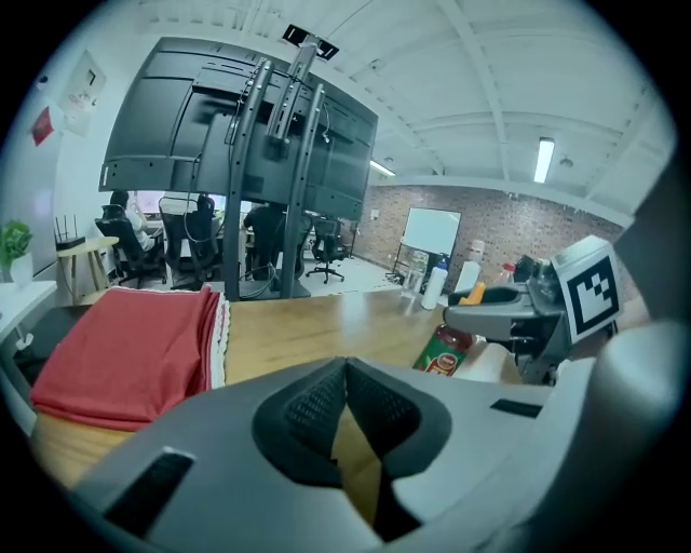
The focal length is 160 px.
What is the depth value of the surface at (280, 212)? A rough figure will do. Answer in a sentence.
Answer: The surface at (280, 212) sits about 1.3 m away.
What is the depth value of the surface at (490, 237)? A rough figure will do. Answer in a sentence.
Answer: The surface at (490, 237) sits about 2.9 m away.
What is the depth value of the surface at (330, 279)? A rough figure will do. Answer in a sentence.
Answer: The surface at (330, 279) sits about 3.2 m away.
